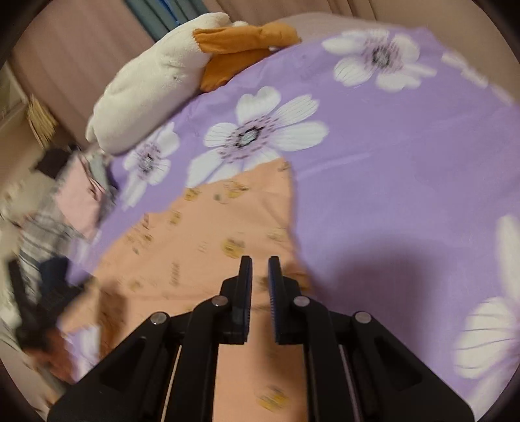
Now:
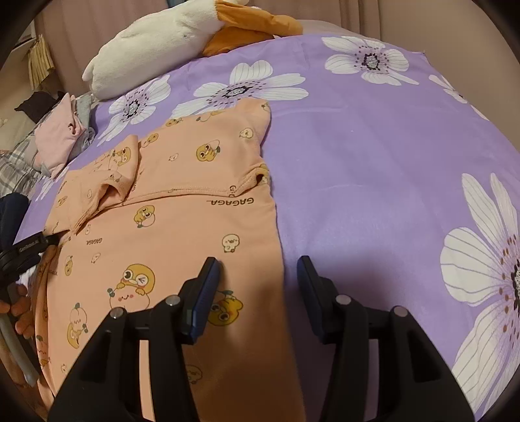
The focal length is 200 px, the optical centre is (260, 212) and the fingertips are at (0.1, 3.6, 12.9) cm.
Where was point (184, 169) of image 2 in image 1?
[217, 268]
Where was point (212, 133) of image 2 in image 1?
[233, 223]
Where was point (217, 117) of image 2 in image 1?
[236, 201]
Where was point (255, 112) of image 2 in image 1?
[273, 187]
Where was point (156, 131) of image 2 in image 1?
[177, 207]
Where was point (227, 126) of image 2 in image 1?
[248, 215]
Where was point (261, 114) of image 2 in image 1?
[280, 188]
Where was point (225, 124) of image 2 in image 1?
[245, 212]
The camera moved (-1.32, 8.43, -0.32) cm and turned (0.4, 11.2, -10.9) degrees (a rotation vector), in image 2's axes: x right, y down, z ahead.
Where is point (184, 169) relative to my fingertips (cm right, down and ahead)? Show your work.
Same point in image 1: (217, 268)
Lens distortion: small
Without the rotation = (217, 268) rotated by (-0.4, -11.2, 10.9) degrees = (163, 260)
Shift in y = 260 - 169 = 91 px
Pixels from centre = 260 - 212 = 48 px
Depth = (focal length · move down - pixels from centre · move ahead) / shift = (200 · 8.43 - 48 · (-0.32)) / 91 = (1686 - (-15.36)) / 91 = 1701.36 / 91 = 18.7 cm
Right of the camera ≈ -7.7 cm
Down from the camera ≈ -4.3 cm
Offset = (right, down, depth) - fingertips = (-7.7, -4.3, 18.7) - (0.1, 3.6, 12.9) = (-7.8, -7.9, 5.8) cm
Between the fingers? no
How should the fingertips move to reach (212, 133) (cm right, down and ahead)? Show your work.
Same point in image 1: (233, 223)
Lens distortion: small
Without the rotation = (233, 223) rotated by (-0.4, -11.2, 10.9) degrees = (190, 216)
Shift in y = 216 - 133 = 83 px
Pixels from centre = 216 - 212 = 4 px
Depth = (focal length · move down - pixels from centre · move ahead) / shift = (200 · 8.43 - 4 · (-0.32)) / 83 = (1686 - (-1.28)) / 83 = 1687.28 / 83 = 20.3 cm
Right of the camera ≈ -5.4 cm
Down from the camera ≈ -8.7 cm
Offset = (right, down, depth) - fingertips = (-5.4, -8.7, 20.3) - (0.1, 3.6, 12.9) = (-5.5, -12.3, 7.4) cm
Between the fingers? no
